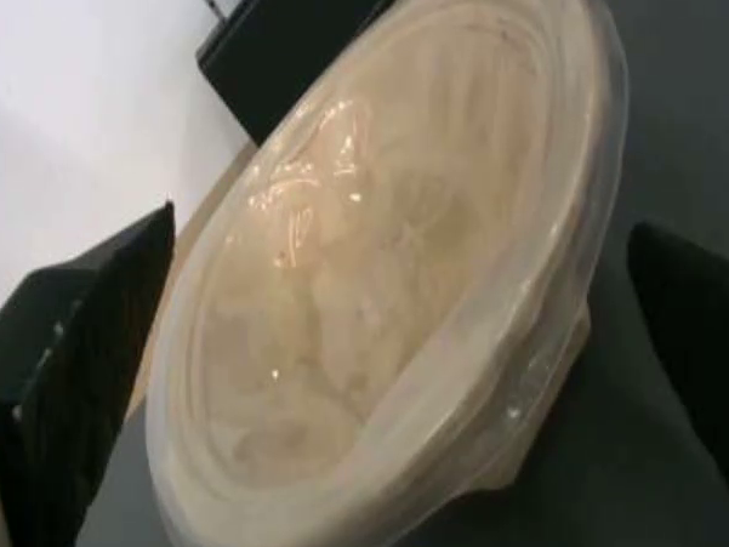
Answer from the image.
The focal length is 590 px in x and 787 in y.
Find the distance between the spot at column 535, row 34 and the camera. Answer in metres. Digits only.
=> 0.142
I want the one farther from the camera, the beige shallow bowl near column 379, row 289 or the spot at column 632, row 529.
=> beige shallow bowl near column 379, row 289
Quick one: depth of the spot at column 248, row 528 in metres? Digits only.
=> 0.110
